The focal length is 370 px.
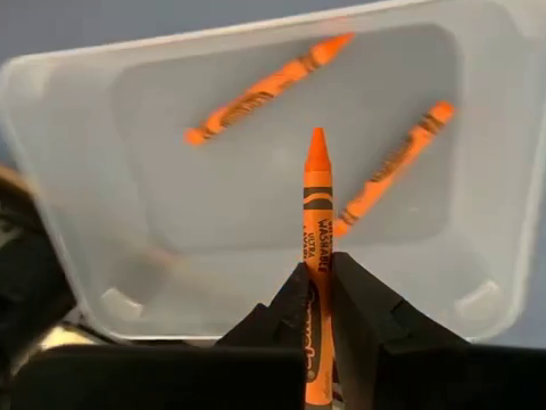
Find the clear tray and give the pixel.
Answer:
(493, 171)

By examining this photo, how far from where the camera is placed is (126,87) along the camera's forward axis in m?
0.19

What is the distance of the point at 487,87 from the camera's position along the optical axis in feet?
0.54

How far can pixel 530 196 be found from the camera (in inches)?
4.73

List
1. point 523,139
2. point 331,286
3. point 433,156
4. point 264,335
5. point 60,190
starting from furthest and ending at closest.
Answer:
1. point 433,156
2. point 60,190
3. point 523,139
4. point 331,286
5. point 264,335

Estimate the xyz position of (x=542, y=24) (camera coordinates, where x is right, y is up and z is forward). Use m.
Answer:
(0.075, 0.051, 0.104)

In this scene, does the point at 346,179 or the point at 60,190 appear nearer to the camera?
the point at 60,190

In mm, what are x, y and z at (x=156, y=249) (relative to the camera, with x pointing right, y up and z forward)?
(-73, -28, 227)

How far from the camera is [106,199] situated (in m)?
0.19

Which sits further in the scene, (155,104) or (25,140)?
(155,104)

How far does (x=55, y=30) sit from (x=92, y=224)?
0.329 feet

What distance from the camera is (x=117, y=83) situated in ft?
0.62

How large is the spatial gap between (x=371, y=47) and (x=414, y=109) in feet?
0.12

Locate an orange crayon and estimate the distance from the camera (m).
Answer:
(316,216), 0.099 m

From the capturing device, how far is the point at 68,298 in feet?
0.71

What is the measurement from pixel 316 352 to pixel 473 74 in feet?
0.47

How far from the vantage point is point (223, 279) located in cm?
22.4

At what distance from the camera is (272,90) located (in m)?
0.17

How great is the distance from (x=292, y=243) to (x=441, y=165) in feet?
0.30
